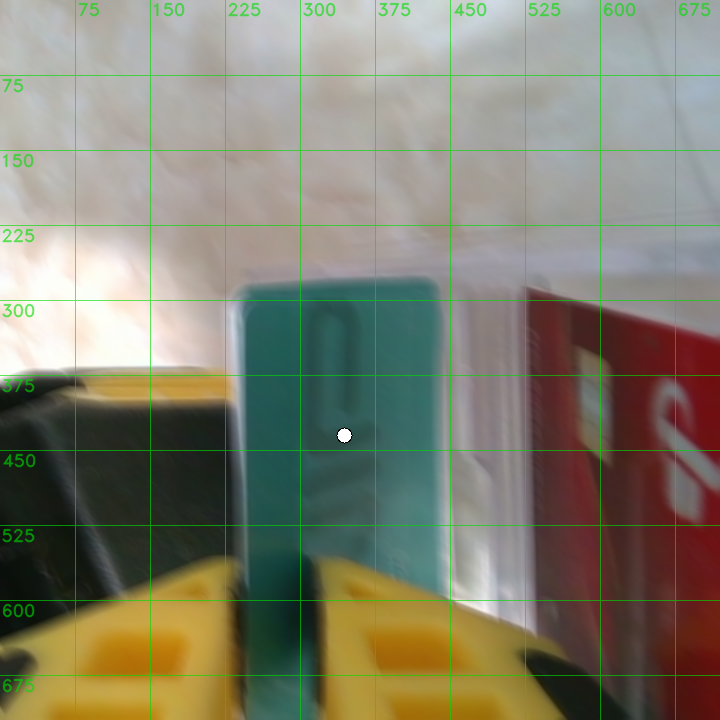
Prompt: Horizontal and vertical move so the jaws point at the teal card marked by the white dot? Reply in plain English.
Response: 11 millimetres right and 20 millimetres up should do it.

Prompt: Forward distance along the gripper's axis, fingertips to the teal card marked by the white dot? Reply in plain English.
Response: About 14 millimetres along the axis.

